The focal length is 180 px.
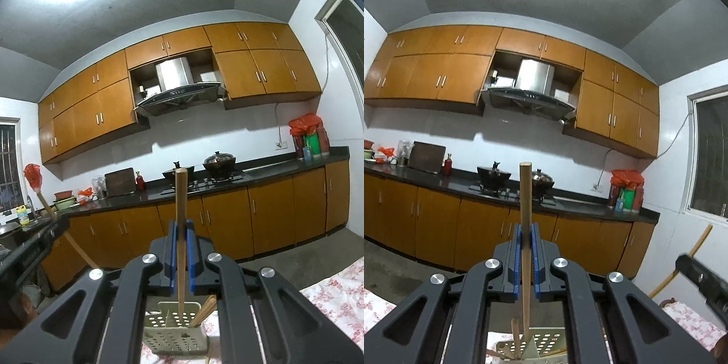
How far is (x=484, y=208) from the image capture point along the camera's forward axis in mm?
1285

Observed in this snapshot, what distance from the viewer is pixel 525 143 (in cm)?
189.2

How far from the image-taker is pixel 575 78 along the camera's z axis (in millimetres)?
1731

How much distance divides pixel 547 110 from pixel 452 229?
1.381 meters

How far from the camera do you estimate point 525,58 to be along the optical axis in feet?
4.885

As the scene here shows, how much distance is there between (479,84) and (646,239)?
7.583 feet

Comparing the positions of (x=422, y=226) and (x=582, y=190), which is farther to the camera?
(x=582, y=190)

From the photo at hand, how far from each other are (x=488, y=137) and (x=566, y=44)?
1.374 metres

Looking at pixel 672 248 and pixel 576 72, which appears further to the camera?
pixel 576 72

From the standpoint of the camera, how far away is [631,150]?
192.2 cm

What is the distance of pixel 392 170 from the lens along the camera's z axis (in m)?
1.189

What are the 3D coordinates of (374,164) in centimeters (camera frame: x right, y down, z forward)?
(-173.9, -18.8, 118.9)

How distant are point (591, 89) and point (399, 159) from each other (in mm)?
2200

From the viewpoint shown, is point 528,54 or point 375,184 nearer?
point 375,184

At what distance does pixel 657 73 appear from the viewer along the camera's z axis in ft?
5.527

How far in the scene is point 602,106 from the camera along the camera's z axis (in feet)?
5.428

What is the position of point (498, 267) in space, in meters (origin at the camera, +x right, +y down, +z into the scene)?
(-0.021, 0.039, 0.072)

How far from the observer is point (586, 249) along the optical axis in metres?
1.512

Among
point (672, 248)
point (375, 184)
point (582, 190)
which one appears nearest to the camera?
point (375, 184)

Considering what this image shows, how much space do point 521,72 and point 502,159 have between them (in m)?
0.923

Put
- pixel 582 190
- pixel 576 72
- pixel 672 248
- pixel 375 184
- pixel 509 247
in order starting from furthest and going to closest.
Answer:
pixel 582 190 > pixel 576 72 > pixel 672 248 > pixel 375 184 > pixel 509 247

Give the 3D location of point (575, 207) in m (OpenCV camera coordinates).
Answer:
(0.274, 0.232, 1.624)

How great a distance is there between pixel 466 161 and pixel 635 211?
202.3cm
